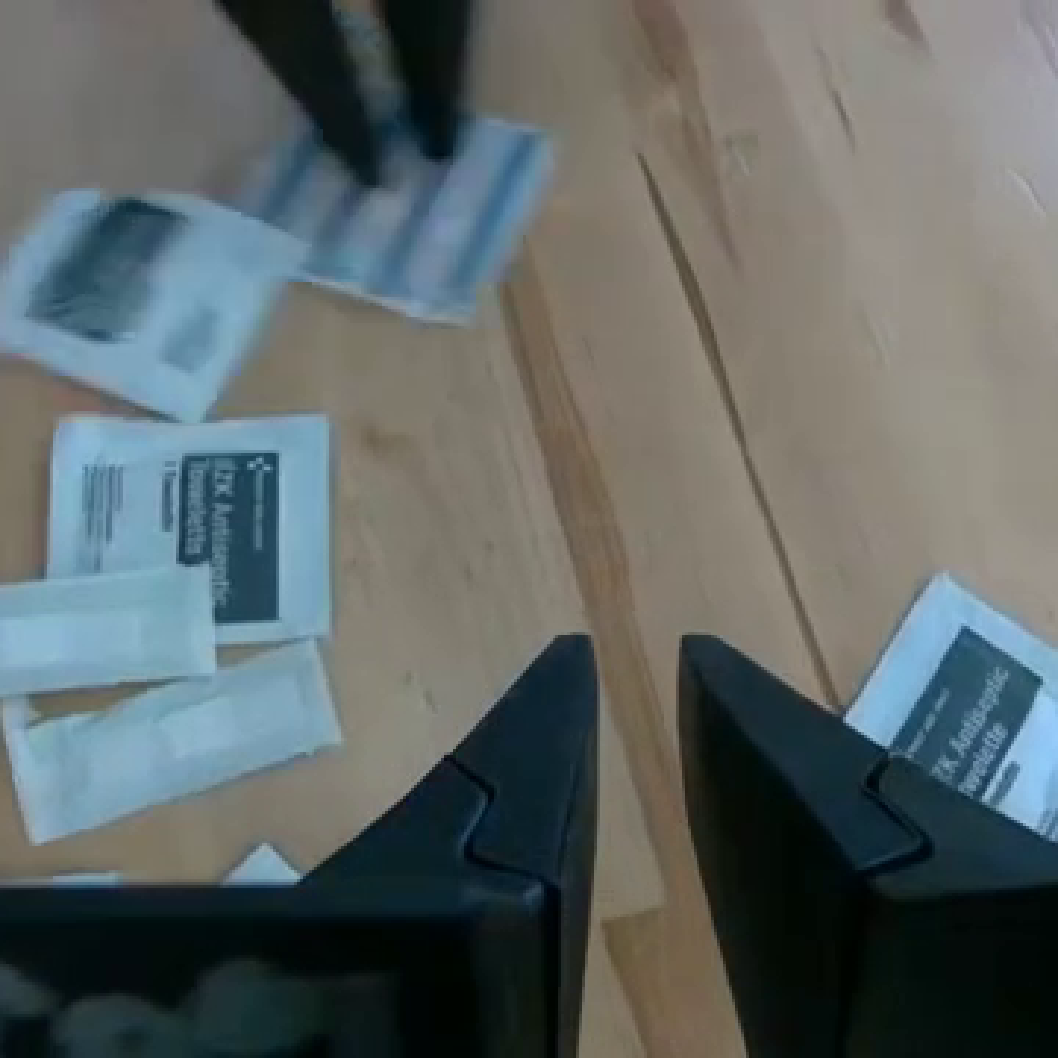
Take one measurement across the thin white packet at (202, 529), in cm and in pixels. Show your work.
Physical span: about 5.6 cm
Endpoints: (51, 529), (327, 529)
Apparent span = 327 - 51 = 276 px
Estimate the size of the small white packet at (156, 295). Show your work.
Physical span: about 5.8 cm
Endpoints: (21, 241), (253, 334)
Apparent span = sqrt((253 - 21)^2 + (334 - 241)^2) = 250 px
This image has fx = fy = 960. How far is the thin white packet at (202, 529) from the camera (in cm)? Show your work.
Distance from the camera = focal length * physical span / apparent span = 960 * 5.6 / 276 = 19.5 cm
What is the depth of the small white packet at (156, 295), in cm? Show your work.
Distance from the camera = focal length * physical span / apparent span = 960 * 5.8 / 250 = 22.3 cm
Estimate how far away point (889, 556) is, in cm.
20.8
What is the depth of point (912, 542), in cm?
21.0
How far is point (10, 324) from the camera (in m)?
0.208
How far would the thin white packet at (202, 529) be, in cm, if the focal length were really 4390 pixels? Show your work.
Distance from the camera = focal length * physical span / apparent span = 4390 * 5.6 / 276 = 89.1 cm
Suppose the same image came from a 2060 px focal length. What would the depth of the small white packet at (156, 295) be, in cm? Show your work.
Distance from the camera = focal length * physical span / apparent span = 2060 * 5.8 / 250 = 47.8 cm
